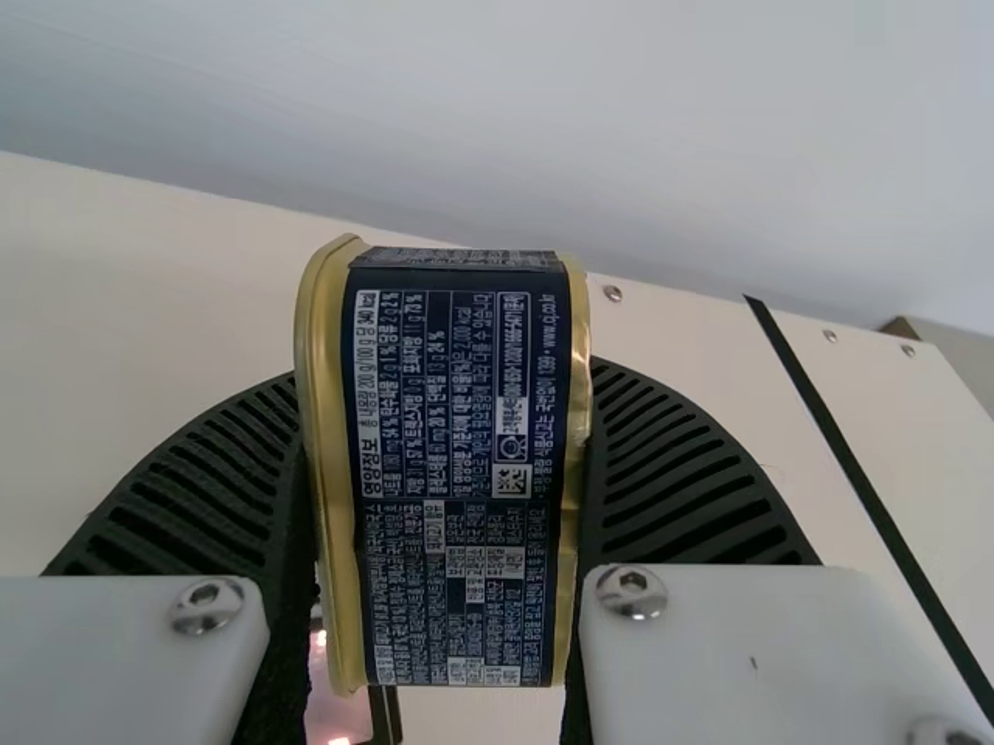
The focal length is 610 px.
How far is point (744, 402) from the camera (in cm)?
39.9
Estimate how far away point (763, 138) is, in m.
0.40
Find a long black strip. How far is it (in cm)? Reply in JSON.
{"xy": [965, 660], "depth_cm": 35.1}
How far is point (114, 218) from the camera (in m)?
0.25
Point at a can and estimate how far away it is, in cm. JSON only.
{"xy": [443, 357], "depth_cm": 9.7}
